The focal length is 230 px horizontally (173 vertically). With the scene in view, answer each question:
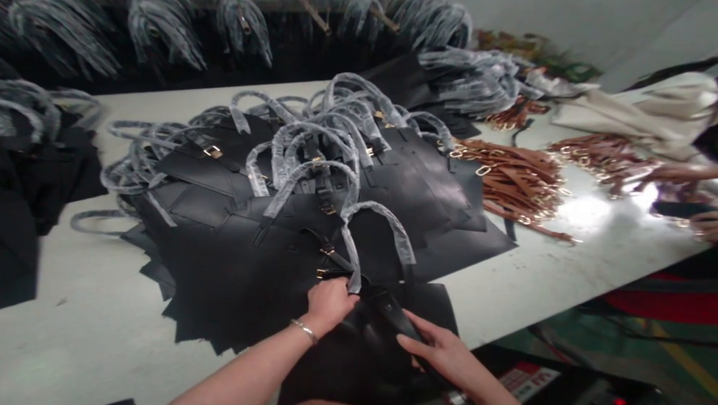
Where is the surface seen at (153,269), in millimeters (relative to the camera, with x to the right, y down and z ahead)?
(-427, 185, 411)

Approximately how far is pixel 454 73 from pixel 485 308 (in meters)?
0.90

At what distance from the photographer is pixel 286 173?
1.687 ft

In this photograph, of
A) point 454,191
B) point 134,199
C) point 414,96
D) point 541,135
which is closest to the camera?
point 134,199

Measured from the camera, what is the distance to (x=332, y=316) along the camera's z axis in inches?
14.19

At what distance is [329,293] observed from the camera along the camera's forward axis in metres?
0.39

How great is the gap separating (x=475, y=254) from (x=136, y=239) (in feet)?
2.51

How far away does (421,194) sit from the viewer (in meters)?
0.62

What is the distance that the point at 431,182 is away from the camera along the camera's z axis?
0.64m

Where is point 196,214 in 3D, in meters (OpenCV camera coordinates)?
(-0.342, 0.033, 0.437)

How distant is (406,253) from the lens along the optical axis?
0.52 m

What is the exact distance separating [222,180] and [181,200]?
10.2 cm

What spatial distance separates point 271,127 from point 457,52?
2.308ft

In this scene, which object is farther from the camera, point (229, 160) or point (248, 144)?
point (248, 144)

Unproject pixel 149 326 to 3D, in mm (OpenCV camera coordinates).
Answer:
(-379, 299, 351)

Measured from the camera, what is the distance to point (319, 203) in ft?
1.70

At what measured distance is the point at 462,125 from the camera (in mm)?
903

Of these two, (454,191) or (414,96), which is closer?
(454,191)

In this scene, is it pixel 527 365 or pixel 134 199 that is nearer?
pixel 134 199

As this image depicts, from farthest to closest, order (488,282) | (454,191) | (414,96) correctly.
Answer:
1. (414,96)
2. (454,191)
3. (488,282)

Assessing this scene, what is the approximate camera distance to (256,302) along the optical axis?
413mm

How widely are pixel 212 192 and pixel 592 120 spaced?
142.1 centimetres

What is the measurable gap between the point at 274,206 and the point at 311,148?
0.792 feet
